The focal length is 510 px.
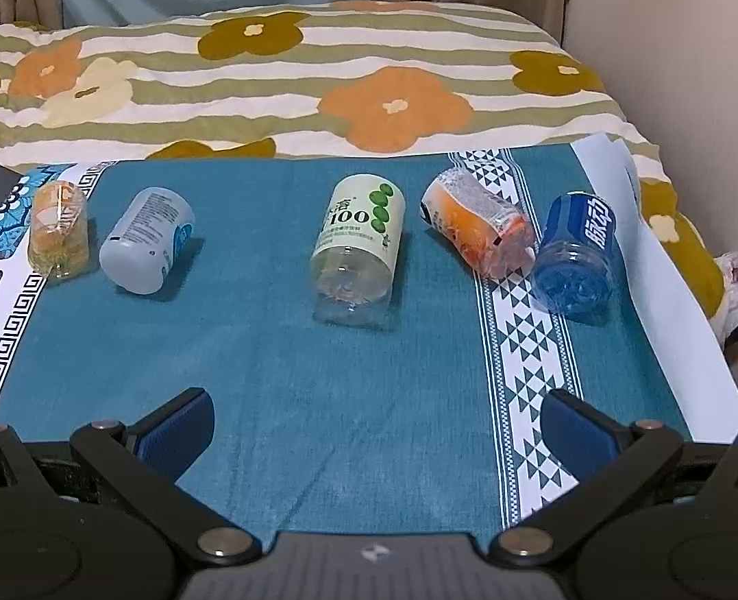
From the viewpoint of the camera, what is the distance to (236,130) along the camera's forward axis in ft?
2.828

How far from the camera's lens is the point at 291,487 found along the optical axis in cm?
30.8

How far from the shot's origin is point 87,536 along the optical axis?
53mm

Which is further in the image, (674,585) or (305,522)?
(305,522)

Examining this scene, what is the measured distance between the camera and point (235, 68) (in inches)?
39.08

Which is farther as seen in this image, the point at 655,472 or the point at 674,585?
the point at 655,472

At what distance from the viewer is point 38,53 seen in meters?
1.097

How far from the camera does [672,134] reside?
3.001 feet

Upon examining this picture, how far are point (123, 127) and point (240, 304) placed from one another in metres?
0.710

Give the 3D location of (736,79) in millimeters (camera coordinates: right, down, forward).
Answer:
(658, -385, 673)

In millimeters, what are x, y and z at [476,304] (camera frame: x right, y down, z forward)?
(85, 4, 397)

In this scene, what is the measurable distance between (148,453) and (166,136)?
901 mm

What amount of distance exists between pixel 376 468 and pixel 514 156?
1.235ft

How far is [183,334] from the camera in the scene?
1.247 feet

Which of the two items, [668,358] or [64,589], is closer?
[64,589]

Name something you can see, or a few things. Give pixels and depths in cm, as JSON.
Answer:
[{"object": "teal cloth", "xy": [297, 371], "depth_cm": 36.2}]

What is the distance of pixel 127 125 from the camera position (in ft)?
2.923

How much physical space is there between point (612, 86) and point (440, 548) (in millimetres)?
1358
